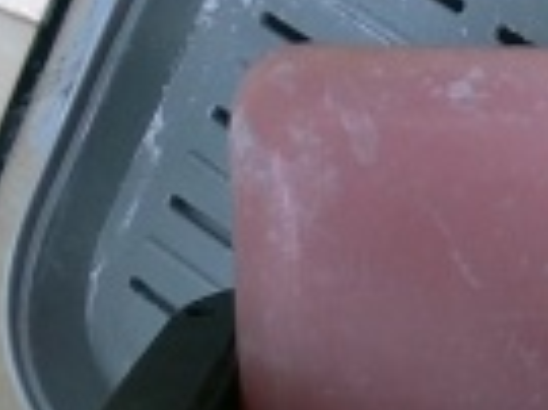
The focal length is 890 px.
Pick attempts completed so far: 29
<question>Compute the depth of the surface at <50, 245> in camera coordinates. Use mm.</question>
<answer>~149 millimetres</answer>
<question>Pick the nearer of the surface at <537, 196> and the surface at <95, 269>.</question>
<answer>the surface at <537, 196></answer>
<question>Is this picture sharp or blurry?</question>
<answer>Rather blurry</answer>
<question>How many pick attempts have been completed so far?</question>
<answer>29 attempts</answer>
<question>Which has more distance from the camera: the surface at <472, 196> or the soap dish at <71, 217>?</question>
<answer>the soap dish at <71, 217></answer>
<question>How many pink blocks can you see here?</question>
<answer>Just one</answer>
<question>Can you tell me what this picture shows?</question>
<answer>A pink, rounded block with whitish marks sits over a grey slotted tray, with a dark shape at the bottom edge.</answer>
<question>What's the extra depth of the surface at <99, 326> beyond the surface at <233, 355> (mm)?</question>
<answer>~70 millimetres</answer>
